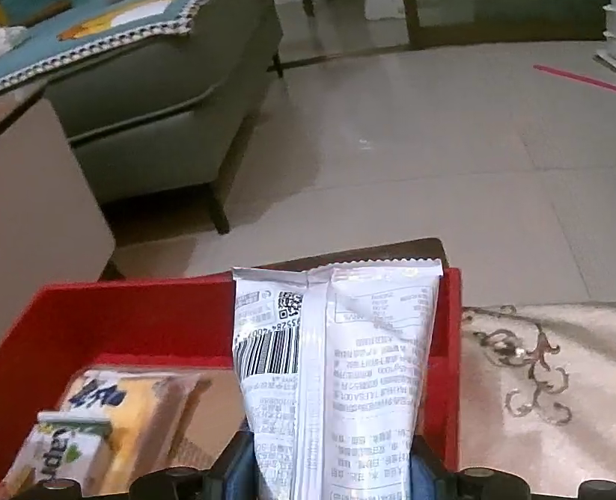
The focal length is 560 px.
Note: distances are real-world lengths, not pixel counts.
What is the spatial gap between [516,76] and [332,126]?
21.03 inches

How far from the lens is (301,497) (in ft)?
0.388

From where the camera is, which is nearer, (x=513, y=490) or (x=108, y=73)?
(x=513, y=490)

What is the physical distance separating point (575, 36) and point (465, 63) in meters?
0.428

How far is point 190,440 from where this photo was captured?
0.317 meters

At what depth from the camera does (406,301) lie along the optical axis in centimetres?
15.2

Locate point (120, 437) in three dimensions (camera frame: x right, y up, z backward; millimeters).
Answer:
(-110, -106, -297)

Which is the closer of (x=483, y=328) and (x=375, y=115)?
(x=483, y=328)

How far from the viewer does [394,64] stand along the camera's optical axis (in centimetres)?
162.5

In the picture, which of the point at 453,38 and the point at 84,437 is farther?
the point at 453,38

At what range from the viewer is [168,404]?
0.324 m

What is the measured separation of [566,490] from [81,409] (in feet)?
0.952

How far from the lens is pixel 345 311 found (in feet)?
0.502

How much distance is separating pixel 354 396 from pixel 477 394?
0.198m

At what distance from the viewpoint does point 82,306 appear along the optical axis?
369mm

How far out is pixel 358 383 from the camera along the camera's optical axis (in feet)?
0.447

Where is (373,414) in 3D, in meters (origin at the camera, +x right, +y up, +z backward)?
(0.016, -0.039, -0.129)

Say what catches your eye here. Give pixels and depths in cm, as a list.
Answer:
- white snack packet [335, 382]: 13.8 cm
- patterned cloth [597, 404]: 27.7 cm
- red box [126, 311]: 36.3 cm
- yellow packet [133, 419]: 30.9 cm
- small green-and-white packet [62, 460]: 27.2 cm
